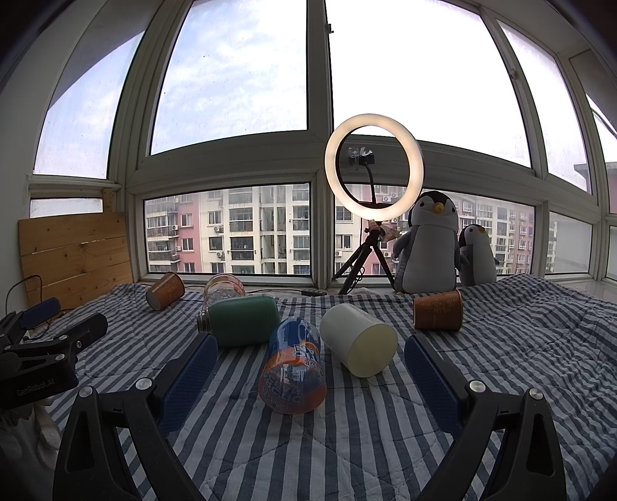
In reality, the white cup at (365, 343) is 68 millimetres wide.
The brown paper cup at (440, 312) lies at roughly 352 millimetres from the camera.
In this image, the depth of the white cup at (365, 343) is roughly 260 millimetres.
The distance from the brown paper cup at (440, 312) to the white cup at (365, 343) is 181 millimetres.
